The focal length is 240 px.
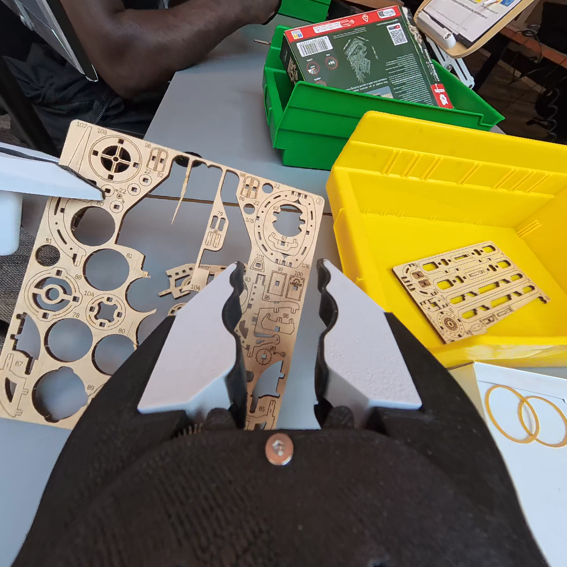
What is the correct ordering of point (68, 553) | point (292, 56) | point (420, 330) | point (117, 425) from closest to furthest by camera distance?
1. point (68, 553)
2. point (117, 425)
3. point (420, 330)
4. point (292, 56)

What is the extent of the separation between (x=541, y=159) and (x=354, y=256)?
24.9cm

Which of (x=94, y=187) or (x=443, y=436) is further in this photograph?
(x=94, y=187)

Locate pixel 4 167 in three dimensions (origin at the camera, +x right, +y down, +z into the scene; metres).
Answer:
(-0.143, -0.059, 0.122)

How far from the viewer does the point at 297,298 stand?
0.516 feet

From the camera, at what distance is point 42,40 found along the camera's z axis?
1.750 feet

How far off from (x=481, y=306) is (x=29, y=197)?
1.288 feet

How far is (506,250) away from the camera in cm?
30.0

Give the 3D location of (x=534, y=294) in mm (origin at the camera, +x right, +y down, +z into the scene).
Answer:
(277, 12, 262)

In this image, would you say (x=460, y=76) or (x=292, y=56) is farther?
(x=460, y=76)

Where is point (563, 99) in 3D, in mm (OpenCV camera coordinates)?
(1641, -1074, 1392)

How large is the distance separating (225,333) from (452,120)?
0.391 meters

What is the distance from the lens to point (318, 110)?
277mm

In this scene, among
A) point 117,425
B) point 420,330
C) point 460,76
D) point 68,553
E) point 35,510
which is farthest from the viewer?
point 460,76

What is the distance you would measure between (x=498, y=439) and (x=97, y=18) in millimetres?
712

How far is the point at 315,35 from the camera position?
1.089 ft

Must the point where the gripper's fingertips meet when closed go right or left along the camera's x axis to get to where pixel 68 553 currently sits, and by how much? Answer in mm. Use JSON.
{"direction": "left", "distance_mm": 33}

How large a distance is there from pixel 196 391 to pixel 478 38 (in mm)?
860

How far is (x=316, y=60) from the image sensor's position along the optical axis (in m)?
0.329

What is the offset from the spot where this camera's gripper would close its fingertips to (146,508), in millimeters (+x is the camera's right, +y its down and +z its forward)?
(-23, 53, -111)

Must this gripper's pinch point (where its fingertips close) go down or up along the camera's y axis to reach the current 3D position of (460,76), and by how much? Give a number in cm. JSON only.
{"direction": "up", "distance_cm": 55.9}

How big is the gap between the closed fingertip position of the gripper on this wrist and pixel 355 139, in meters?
0.160

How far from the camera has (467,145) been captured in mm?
235

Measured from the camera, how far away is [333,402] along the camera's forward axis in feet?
0.241

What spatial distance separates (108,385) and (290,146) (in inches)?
12.96

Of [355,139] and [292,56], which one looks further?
[292,56]

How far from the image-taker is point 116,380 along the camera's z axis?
6.8cm
